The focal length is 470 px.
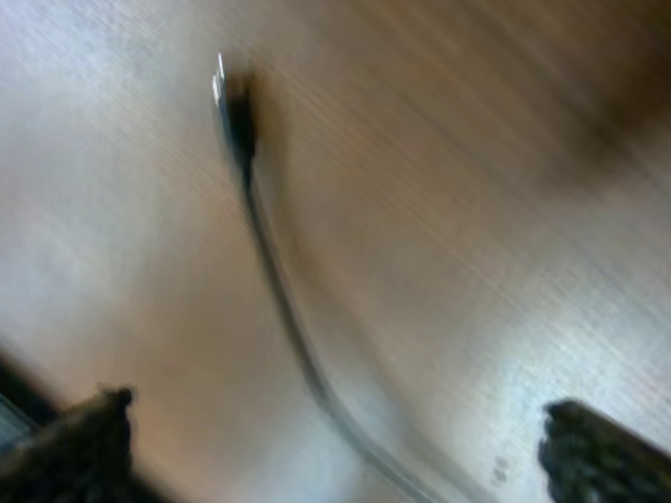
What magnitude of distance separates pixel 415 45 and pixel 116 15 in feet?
0.318

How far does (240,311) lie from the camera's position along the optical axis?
0.624 feet

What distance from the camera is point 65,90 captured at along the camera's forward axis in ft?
0.563

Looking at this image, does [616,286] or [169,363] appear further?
[169,363]

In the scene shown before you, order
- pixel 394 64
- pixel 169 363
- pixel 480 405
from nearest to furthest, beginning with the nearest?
pixel 394 64, pixel 480 405, pixel 169 363

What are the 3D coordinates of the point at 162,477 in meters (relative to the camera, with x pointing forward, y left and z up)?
(0.311, 0.114, -0.149)

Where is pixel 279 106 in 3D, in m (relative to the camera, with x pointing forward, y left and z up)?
(0.137, 0.016, 0.042)

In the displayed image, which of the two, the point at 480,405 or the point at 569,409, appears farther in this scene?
the point at 480,405

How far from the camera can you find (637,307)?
0.394 ft

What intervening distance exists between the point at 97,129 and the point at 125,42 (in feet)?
0.128

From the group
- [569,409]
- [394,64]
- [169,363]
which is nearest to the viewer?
[569,409]

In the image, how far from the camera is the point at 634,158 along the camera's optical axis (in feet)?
0.342

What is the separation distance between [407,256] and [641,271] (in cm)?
6.1

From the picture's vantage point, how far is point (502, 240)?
5.01 inches

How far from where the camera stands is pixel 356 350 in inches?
6.81

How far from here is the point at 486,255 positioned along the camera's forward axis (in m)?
0.132

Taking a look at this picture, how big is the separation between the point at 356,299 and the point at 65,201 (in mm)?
138

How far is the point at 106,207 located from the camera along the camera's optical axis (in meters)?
0.195

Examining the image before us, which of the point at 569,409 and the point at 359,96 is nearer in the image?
the point at 569,409

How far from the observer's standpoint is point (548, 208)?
0.118 meters

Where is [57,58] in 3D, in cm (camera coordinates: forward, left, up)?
(16.6, 9.8, 6.8)

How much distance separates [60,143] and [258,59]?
10.5 cm

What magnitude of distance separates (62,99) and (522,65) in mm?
161
